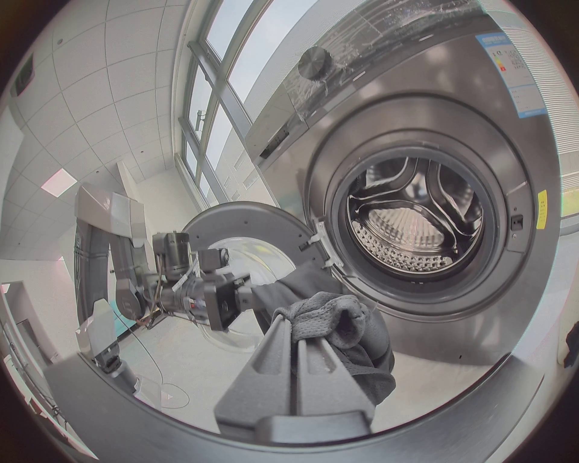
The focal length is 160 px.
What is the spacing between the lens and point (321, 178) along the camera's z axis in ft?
1.01

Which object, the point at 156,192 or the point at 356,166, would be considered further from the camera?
the point at 156,192

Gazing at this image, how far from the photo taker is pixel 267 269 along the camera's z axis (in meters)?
0.34

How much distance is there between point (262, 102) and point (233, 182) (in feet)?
3.98

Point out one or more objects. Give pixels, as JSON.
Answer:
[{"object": "garment", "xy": [334, 325]}]

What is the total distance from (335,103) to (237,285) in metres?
0.30

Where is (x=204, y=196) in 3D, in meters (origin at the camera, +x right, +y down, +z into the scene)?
(-1.982, -0.817, 3.319)

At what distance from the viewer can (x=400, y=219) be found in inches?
19.29

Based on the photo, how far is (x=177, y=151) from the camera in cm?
293.8

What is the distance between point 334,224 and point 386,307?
260mm

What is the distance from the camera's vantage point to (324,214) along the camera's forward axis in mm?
357

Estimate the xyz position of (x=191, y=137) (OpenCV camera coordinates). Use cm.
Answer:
(-171.0, -161.5, 217.0)

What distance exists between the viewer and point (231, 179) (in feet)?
6.83

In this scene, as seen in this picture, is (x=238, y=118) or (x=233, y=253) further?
(x=238, y=118)

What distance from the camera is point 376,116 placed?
0.18 meters

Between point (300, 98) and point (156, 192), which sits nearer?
point (300, 98)

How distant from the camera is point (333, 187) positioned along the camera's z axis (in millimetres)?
301

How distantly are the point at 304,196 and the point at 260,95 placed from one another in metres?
1.24
